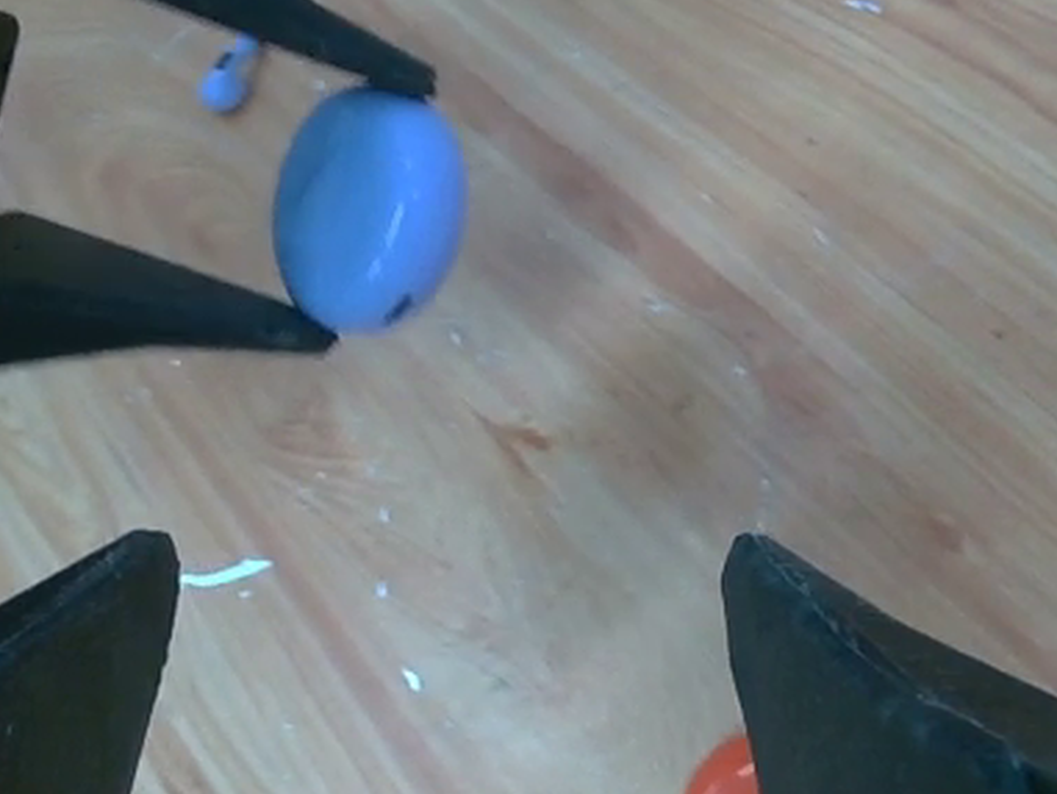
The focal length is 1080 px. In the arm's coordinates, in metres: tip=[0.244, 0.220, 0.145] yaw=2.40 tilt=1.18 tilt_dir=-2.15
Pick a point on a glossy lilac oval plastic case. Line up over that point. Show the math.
Glossy lilac oval plastic case: pixel (370, 192)
Going straight down, the gripper lands at: (666, 640)
Gap right in the image ≈ -0.025 m
Gap up in the image ≈ 0.072 m
Image right, in the arm's axes = (cos(yaw), sin(yaw)) = (cos(2.40), sin(2.40)) = (-0.737, 0.675)
Image up, in the arm's axes = (-sin(yaw), cos(yaw)) = (-0.675, -0.737)
Move = gap right × image right + gap up × image up = -0.025 × (-0.737, 0.675) + 0.072 × (-0.675, -0.737) = (-0.030, -0.070) m
Target = tip + move = (0.244, 0.220) + (-0.030, -0.070) = (0.214, 0.150) m
Length of the move = √((-0.030)² + (-0.070)²) = 0.076 m
Lined up already (within 0.02 m)? 0.076 ≥ 0.02, so no
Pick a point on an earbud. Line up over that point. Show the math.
Earbud: pixel (215, 93)
Going straight down, the gripper lands at: (666, 640)
Gap right in the image ≈ -0.142 m
Gap up in the image ≈ 0.183 m
Image right, in the arm's axes = (cos(yaw), sin(yaw)) = (cos(2.40), sin(2.40)) = (-0.737, 0.675)
Image up, in the arm's axes = (-sin(yaw), cos(yaw)) = (-0.675, -0.737)
Move = gap right × image right + gap up × image up = -0.142 × (-0.737, 0.675) + 0.183 × (-0.675, -0.737) = (-0.019, -0.231) m
Target = tip + move = (0.244, 0.220) + (-0.019, -0.231) = (0.225, -0.011) m
Length of the move = √((-0.019)² + (-0.231)²) = 0.232 m
Lined up already (within 0.02 m)? 0.232 ≥ 0.02, so no
